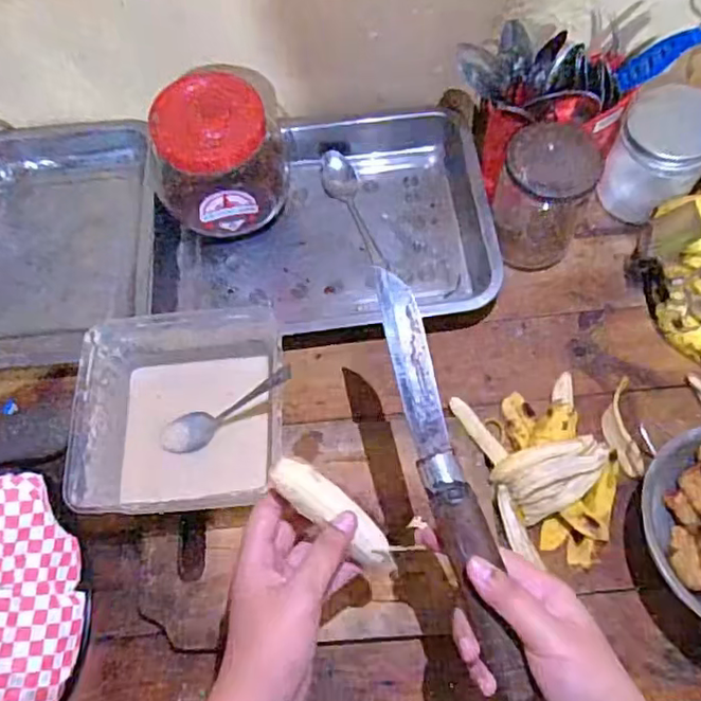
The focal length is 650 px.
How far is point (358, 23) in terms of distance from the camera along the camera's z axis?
0.63 metres

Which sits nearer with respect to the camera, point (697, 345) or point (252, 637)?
point (252, 637)

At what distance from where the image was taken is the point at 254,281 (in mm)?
675

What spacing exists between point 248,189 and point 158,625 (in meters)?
0.40

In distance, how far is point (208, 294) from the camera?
671mm

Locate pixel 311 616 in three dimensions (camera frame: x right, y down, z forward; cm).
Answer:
(-2.2, 15.4, 37.3)

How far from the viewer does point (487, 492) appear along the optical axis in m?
0.57

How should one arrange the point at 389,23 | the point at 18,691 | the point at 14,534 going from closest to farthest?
1. the point at 18,691
2. the point at 14,534
3. the point at 389,23

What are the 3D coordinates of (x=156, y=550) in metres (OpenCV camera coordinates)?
(-0.164, 0.169, 0.545)

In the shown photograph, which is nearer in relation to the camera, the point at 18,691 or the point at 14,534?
the point at 18,691

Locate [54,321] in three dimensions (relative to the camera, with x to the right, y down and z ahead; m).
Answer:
(-0.304, -0.030, 0.662)

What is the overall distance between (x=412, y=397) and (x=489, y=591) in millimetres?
122

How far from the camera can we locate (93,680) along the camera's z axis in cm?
51.1

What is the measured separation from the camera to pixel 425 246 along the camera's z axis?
67.3cm

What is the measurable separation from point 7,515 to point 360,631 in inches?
12.86

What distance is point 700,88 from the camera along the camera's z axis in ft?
1.99

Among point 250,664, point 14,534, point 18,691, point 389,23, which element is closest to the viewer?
point 250,664

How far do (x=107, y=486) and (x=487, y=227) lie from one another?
42.0 centimetres

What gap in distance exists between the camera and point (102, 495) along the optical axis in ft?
1.75

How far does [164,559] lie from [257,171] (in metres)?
0.37

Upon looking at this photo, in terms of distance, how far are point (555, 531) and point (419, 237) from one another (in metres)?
0.32

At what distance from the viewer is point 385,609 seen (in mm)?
521

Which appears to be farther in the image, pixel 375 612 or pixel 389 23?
pixel 389 23
